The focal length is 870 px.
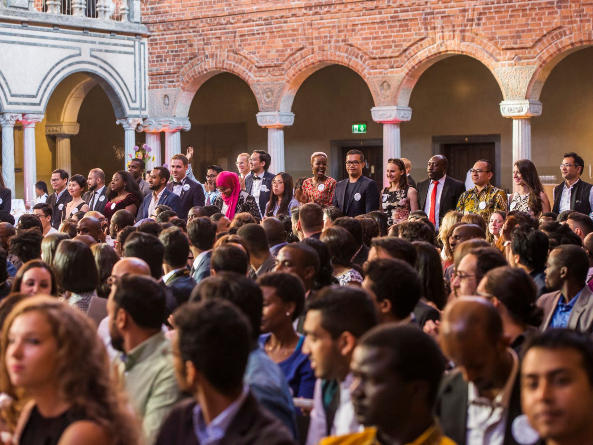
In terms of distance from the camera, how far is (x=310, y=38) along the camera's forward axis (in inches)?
579

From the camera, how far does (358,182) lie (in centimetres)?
862

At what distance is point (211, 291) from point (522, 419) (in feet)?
4.22

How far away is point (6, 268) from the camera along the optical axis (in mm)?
4661

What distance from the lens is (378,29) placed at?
46.3 feet

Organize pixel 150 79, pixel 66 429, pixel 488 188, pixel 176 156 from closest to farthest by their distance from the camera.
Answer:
pixel 66 429, pixel 488 188, pixel 176 156, pixel 150 79

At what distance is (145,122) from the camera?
1621 centimetres

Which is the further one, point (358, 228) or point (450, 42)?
point (450, 42)

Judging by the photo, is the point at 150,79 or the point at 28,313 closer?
the point at 28,313

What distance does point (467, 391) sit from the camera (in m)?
2.65

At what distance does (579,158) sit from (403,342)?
268 inches

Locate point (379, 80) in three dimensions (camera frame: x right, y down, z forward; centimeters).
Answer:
(136, -233, 1422)

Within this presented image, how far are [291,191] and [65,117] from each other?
11.1 metres

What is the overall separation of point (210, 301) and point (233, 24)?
1340 cm

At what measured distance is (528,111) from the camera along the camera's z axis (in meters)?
13.2

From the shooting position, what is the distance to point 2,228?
666 centimetres

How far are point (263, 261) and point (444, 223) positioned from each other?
5.92 ft

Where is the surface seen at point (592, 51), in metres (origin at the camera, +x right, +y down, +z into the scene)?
(5.24, -3.02, 15.35)

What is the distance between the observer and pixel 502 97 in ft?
53.6

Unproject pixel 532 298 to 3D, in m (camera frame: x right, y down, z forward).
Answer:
(0.93, 0.30, 3.42)

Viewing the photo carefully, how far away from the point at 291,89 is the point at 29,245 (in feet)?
32.1

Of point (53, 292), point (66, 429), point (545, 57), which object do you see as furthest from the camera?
point (545, 57)
